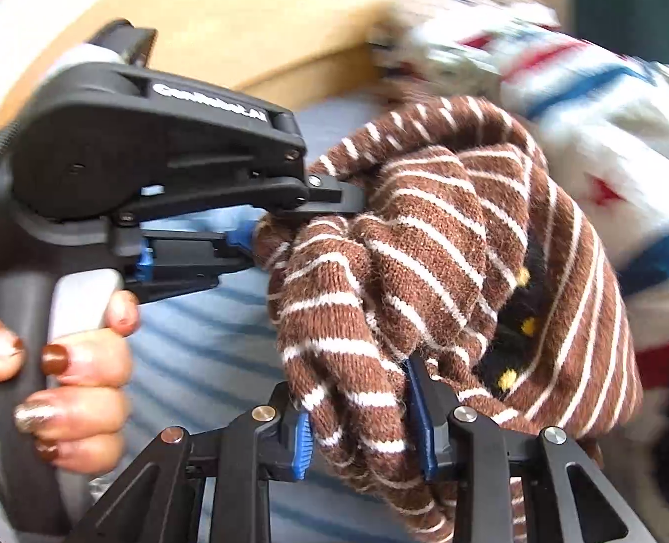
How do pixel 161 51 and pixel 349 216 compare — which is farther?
pixel 161 51

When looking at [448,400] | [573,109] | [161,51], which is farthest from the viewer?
[161,51]

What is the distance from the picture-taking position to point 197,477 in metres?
0.063

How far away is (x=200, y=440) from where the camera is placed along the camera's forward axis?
0.070 meters

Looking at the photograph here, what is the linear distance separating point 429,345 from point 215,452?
0.081 m

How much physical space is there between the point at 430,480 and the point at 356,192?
12.6 centimetres

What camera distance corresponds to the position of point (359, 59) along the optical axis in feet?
1.631

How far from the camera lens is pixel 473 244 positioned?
0.103 meters

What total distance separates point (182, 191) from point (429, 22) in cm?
45.9

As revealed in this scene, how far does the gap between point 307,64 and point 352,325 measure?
1.854 ft

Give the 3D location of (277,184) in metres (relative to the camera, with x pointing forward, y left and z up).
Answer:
(0.109, 0.021, 0.032)

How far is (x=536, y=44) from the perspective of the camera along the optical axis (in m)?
0.226

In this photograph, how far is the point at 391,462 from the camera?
2.97 inches

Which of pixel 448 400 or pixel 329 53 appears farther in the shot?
pixel 329 53

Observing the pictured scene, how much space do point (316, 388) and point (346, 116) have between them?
19.67 inches

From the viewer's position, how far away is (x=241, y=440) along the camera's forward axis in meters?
0.069

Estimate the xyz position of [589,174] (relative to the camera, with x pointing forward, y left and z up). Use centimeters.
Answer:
(19.1, -22.3, 8.8)

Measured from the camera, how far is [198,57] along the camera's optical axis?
402 mm

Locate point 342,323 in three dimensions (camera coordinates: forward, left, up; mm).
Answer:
(94, -3, -16)

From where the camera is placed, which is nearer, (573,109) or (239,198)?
(239,198)

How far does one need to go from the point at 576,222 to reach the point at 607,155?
0.161m

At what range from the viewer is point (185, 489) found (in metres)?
0.055

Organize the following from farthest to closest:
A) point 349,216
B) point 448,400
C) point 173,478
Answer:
point 349,216 > point 448,400 > point 173,478
